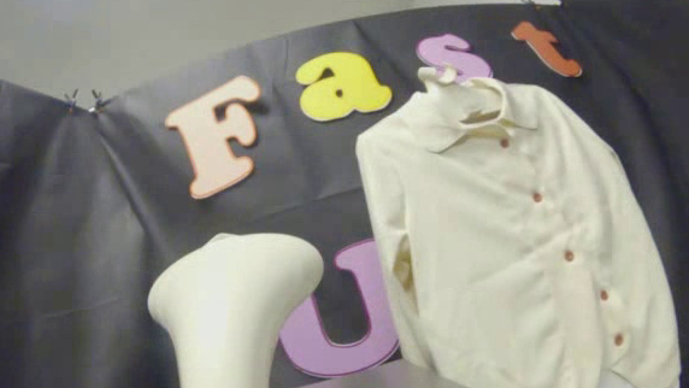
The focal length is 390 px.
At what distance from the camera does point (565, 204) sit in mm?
513

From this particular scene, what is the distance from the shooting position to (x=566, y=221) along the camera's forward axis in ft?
1.632

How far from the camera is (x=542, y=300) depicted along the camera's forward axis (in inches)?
17.43

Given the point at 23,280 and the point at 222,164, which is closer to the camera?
the point at 23,280

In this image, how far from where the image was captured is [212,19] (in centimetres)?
181.4

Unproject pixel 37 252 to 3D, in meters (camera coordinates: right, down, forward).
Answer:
(-0.558, 0.098, 0.562)

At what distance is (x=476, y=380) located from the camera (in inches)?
15.58

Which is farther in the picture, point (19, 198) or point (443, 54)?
point (443, 54)

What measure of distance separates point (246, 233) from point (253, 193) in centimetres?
10.9

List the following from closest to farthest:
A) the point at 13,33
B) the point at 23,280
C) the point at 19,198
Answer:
the point at 23,280, the point at 19,198, the point at 13,33

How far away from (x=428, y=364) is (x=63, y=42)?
7.021 feet

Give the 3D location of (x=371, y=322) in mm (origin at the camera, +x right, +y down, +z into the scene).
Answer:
(63, 288, 755)

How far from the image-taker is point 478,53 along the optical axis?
3.604 feet

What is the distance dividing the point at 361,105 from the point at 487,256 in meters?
0.612

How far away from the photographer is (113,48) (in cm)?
164.1

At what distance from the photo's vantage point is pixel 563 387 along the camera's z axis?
381 millimetres

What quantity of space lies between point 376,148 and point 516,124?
0.763 ft
